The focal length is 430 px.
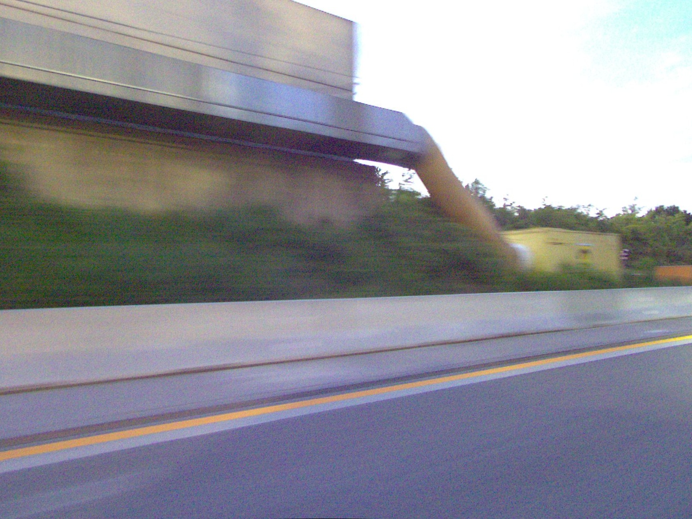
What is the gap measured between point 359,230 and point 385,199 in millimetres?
3050

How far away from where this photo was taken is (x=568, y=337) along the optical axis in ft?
27.7

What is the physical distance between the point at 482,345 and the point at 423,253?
15.2ft

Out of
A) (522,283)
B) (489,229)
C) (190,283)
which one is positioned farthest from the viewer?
(489,229)

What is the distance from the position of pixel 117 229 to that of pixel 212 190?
4149 millimetres

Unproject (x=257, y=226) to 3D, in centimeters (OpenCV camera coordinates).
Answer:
(-209, -75, 997)

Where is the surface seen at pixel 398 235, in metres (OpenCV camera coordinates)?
(1.52, -0.66, 12.48)

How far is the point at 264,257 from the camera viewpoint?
31.0ft

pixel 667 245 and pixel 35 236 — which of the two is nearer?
pixel 35 236

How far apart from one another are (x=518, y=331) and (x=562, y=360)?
2.00 metres

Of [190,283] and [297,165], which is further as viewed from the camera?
[297,165]

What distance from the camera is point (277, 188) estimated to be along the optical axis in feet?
41.9

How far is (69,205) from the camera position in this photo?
884cm

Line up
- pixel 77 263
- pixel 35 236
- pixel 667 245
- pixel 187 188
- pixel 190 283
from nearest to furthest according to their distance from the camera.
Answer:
pixel 35 236 < pixel 77 263 < pixel 190 283 < pixel 187 188 < pixel 667 245

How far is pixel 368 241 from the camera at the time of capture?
11.5 meters

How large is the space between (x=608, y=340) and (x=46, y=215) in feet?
35.8

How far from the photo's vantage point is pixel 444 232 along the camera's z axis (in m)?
14.0

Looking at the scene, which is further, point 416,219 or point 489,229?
point 489,229

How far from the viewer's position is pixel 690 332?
9724mm

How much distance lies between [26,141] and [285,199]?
650cm

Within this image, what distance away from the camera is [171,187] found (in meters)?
11.1

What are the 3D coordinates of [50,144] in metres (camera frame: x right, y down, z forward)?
(-6.91, -2.59, 9.66)

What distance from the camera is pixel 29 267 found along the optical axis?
22.8 ft
